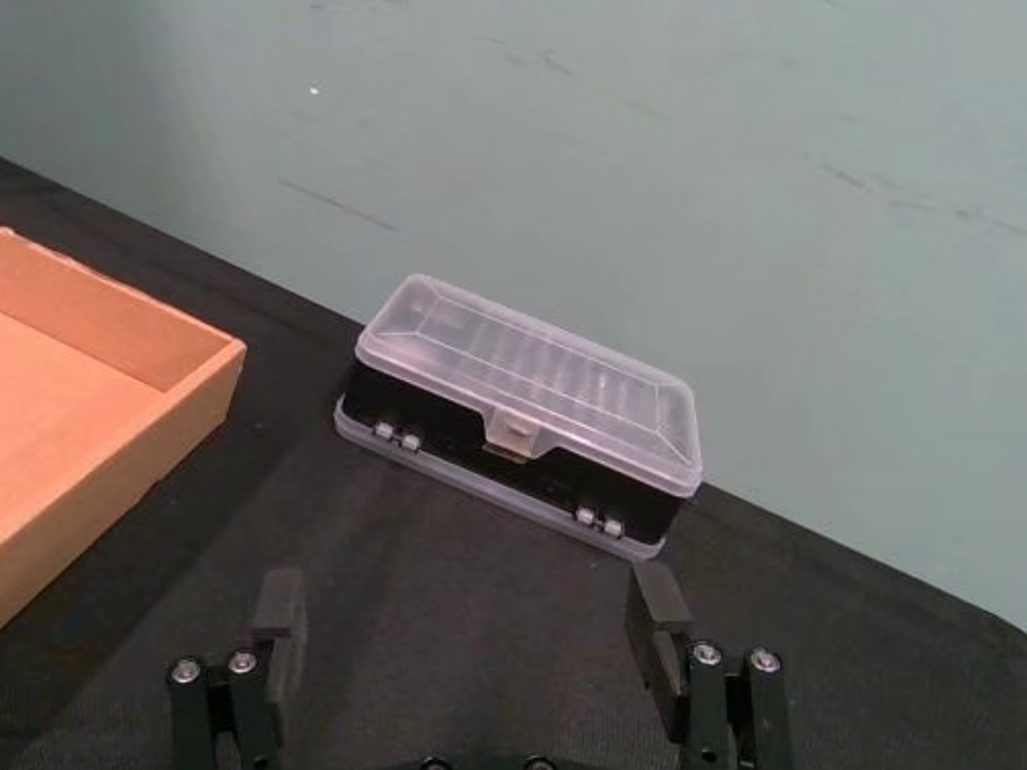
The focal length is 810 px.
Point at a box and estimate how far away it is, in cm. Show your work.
Pixel: (470, 391)
Endpoints: (358, 343), (697, 487)
Size in the image = √((697 − 358)² + (487 − 343)²) = 368 px
Real size ≈ 15.0 cm
Depth = focal length × real size ÷ size in the image = 810 × 15.0 ÷ 368 = 33.0 cm
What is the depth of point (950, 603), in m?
0.395
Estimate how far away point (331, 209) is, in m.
0.735
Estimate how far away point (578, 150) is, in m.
0.643
